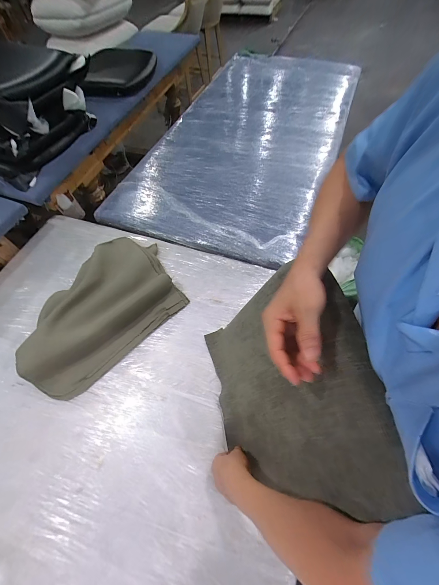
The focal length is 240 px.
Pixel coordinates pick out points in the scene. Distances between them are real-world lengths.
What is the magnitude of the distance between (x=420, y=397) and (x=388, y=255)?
0.141 metres

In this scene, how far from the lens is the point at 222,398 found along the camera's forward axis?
2.122 feet

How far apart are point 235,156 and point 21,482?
135.6 centimetres

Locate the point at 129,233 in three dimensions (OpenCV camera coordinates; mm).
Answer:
(-359, -238, 974)

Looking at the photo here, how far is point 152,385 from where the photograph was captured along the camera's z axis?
27.07 inches

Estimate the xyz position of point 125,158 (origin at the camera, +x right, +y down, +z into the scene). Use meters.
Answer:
(-0.829, -1.183, 2.141)

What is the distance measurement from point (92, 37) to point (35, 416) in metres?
1.968

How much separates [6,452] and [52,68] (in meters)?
1.406

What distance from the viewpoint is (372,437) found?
0.299 meters

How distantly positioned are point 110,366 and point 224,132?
4.019 ft

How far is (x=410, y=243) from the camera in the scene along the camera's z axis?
0.234 metres

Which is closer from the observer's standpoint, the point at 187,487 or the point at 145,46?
the point at 187,487

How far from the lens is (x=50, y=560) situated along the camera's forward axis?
0.516 m

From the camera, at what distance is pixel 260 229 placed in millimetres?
925

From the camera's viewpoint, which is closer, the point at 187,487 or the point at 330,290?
the point at 330,290

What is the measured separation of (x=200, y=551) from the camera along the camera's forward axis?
1.702 feet

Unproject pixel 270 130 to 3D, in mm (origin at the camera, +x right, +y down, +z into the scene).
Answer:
(263, -836, 1254)

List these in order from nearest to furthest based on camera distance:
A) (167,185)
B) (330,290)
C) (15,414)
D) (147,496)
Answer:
(330,290)
(147,496)
(15,414)
(167,185)

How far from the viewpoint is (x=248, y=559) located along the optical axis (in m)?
0.509

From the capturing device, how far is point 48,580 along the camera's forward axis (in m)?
0.501

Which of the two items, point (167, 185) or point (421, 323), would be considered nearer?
point (421, 323)

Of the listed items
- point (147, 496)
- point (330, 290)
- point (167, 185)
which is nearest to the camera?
point (330, 290)

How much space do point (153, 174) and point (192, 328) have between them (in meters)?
0.782
